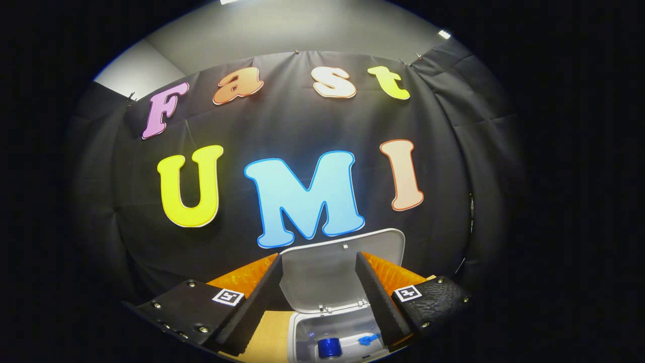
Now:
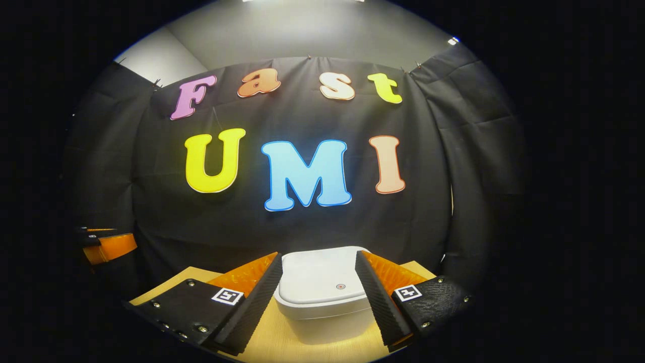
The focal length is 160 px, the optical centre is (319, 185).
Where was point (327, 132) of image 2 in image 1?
[328, 142]
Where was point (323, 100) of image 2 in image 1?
[319, 99]
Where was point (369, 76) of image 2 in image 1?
[369, 70]
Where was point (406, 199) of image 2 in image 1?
[425, 212]
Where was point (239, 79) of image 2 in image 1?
[215, 83]
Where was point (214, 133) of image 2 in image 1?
[187, 154]
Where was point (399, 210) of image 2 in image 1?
[418, 227]
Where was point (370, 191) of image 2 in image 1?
[386, 210]
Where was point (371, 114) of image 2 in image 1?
[377, 114]
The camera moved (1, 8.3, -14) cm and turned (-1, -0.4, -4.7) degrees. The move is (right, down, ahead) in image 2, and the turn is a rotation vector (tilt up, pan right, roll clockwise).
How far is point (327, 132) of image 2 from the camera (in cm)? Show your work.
Same point in image 1: (328, 142)
Lens distortion: too large to triangulate
Estimated depth ~ 63.4 cm
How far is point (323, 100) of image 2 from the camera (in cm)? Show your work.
Same point in image 1: (319, 99)
Lens distortion: too large to triangulate
Estimated depth ~ 64.1 cm
